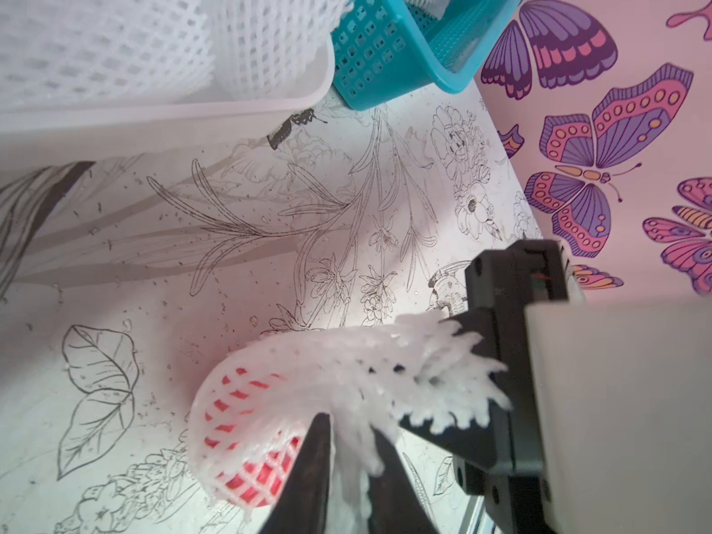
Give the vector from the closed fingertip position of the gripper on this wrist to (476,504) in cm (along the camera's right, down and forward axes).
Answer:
(12.9, 18.6, 22.6)

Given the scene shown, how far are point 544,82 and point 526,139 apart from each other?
0.283 ft

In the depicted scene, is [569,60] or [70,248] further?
[569,60]

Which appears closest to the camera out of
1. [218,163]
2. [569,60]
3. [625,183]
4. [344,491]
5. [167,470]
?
[344,491]

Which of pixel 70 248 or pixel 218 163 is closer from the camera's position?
pixel 70 248

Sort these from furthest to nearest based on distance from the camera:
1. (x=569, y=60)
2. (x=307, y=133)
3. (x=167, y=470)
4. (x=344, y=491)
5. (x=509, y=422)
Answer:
1. (x=569, y=60)
2. (x=307, y=133)
3. (x=167, y=470)
4. (x=509, y=422)
5. (x=344, y=491)

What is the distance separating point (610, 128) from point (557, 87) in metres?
0.10

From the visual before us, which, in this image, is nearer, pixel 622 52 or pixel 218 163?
pixel 218 163

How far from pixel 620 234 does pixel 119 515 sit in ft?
2.34

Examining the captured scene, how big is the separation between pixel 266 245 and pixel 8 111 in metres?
0.14

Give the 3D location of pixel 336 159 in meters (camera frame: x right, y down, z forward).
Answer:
(-0.019, -0.092, 0.273)

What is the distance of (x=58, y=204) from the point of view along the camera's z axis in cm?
15.1

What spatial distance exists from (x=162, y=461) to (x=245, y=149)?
7.58 inches

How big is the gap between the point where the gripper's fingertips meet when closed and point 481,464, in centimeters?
4.5

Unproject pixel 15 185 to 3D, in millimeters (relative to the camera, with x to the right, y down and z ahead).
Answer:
(-168, -38, 143)

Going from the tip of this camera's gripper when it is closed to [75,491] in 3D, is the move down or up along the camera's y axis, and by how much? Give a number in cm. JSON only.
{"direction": "down", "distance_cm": 5.2}

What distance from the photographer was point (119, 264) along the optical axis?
0.538ft

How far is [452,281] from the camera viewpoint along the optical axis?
1.175ft

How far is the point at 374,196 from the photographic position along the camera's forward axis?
29.6cm

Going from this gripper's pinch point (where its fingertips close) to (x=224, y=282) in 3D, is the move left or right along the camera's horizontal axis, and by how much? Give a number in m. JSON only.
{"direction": "left", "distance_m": 0.086}

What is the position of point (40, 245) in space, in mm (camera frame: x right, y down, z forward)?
(-157, -10, 145)

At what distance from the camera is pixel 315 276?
0.24 meters

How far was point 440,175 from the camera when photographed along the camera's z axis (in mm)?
377

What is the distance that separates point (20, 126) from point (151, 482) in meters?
0.17

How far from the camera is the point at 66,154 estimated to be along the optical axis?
0.462ft

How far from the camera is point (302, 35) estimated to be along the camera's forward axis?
164 millimetres

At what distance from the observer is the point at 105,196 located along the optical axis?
0.16 meters
